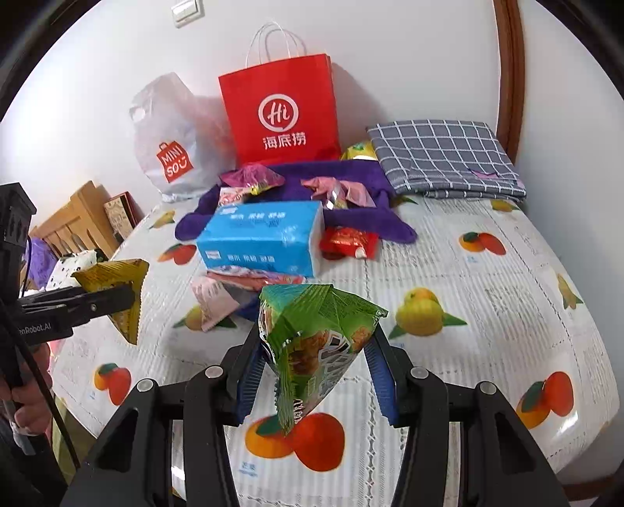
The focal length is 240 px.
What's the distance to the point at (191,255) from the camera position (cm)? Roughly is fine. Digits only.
36
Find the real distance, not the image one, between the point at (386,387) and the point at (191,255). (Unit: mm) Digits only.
370
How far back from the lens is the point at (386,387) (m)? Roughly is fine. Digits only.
0.07
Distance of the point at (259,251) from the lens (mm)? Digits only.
277
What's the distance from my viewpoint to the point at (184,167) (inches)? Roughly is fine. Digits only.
18
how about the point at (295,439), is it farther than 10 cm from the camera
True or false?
true
